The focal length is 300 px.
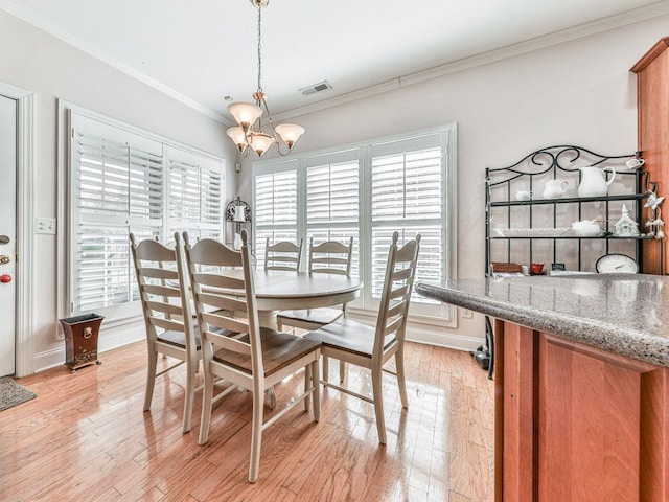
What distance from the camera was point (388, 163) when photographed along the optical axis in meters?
3.20

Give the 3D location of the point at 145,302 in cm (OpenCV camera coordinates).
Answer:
(-113, 31, 177)

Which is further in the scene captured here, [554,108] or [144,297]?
[554,108]

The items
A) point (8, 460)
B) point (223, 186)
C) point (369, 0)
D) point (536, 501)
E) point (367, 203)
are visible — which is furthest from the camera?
point (223, 186)

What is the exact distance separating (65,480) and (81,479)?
0.22 feet

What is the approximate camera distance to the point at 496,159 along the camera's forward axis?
275 centimetres

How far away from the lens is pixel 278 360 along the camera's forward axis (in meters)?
1.48

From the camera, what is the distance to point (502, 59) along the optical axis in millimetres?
2713

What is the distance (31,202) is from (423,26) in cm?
343

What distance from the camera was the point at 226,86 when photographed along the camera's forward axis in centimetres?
329

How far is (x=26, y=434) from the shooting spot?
5.35 feet

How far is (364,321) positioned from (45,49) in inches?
148

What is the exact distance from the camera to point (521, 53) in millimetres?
2641

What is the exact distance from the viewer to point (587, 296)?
0.62 m

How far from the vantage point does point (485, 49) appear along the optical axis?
2.69 meters

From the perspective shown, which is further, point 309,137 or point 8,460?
point 309,137

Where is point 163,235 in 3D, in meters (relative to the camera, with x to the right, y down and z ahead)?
(-1.89, -0.17, 3.27)

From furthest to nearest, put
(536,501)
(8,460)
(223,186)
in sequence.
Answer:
(223,186)
(8,460)
(536,501)

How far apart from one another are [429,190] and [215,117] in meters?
2.95

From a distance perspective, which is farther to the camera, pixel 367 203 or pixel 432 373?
pixel 367 203

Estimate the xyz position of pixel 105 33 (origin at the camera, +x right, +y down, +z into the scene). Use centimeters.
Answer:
(-193, -182, 248)

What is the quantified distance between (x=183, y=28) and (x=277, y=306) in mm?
2439

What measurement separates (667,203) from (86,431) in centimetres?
385
